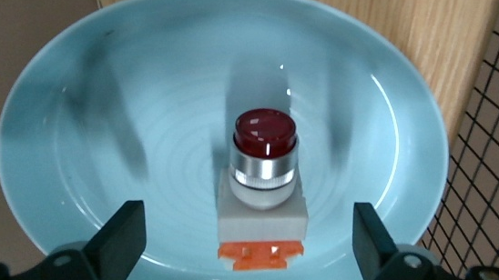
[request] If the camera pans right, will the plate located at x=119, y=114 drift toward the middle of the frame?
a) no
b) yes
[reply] a) no
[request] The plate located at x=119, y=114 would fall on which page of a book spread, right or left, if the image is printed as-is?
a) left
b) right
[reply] a) left
